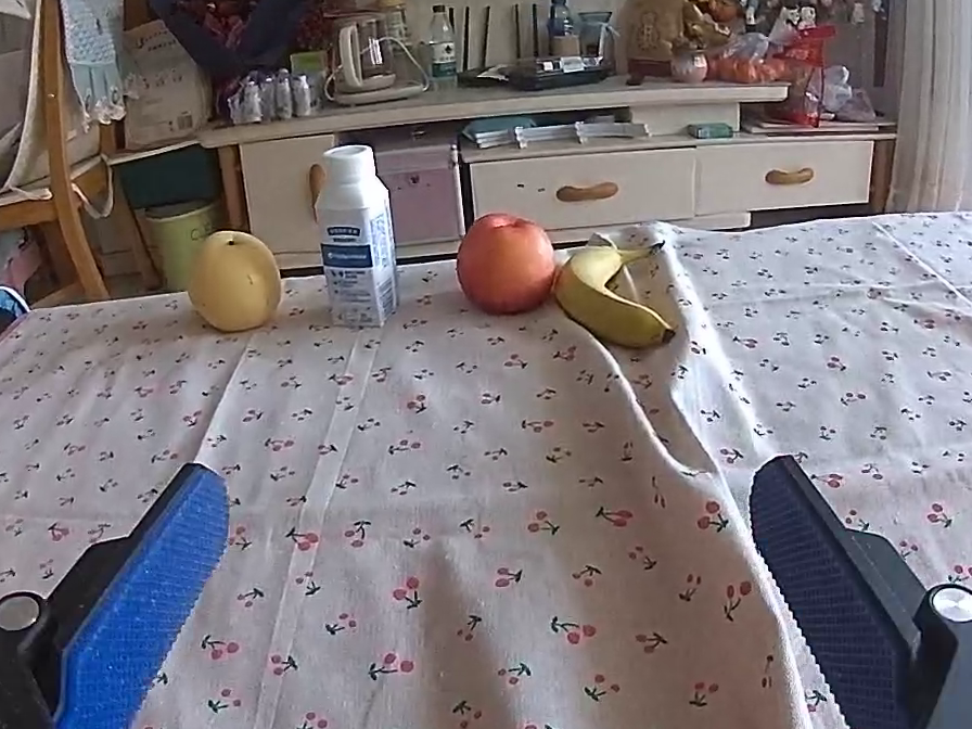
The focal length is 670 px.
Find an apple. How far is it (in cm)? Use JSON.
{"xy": [233, 273], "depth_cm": 50.3}
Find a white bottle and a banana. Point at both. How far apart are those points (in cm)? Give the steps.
White bottle: at (355, 219), depth ≈ 48.3 cm
Banana: at (584, 293), depth ≈ 48.1 cm
Offset across the image ≈ 17.5 cm
Depth offset = 48.3 - 48.1 = 0.2 cm
Total distance = √(offset across the image² + depth offset²) = √(17.5² + 0.2²) = 17.5 cm
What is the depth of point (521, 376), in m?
0.44
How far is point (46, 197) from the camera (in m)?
1.31
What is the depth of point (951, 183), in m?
1.50
